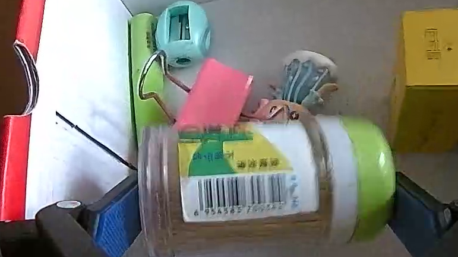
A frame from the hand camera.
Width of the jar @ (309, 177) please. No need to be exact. 0.04 metres
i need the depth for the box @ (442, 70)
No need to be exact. 0.14 metres
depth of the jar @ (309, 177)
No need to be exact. 0.13 metres
